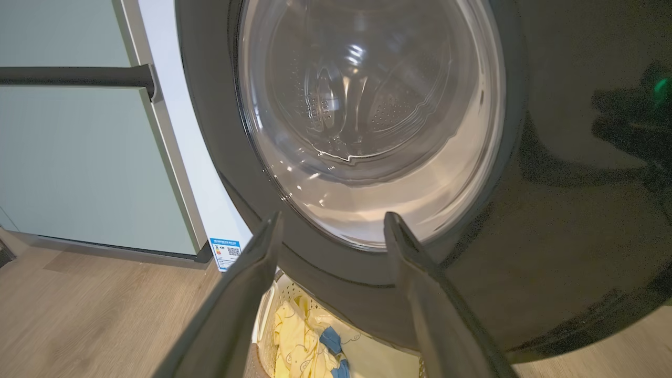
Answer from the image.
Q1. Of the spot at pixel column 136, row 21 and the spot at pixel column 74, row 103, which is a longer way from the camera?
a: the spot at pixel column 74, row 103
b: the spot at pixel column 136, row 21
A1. a

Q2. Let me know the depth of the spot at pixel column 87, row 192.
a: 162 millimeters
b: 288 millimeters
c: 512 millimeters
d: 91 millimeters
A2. c

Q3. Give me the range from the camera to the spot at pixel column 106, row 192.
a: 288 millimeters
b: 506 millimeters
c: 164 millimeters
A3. b

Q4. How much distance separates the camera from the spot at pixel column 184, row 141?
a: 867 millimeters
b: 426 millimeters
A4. b

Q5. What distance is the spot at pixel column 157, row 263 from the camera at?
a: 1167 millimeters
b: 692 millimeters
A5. b

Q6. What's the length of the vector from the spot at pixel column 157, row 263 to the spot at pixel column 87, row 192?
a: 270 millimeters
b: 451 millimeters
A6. a

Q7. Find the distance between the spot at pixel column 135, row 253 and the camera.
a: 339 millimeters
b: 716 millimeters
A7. b

